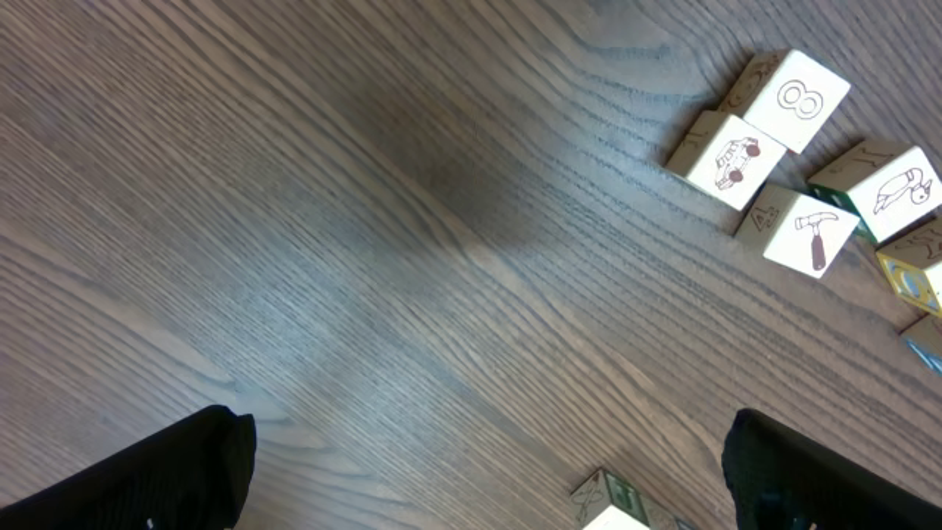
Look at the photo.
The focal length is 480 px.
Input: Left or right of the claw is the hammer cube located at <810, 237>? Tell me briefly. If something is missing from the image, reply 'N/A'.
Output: To grasp the hammer cube located at <810, 237>, the jaws have to slide right.
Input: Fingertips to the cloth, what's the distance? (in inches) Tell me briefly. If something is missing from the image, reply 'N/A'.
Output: N/A
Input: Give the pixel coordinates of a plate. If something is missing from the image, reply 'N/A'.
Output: N/A
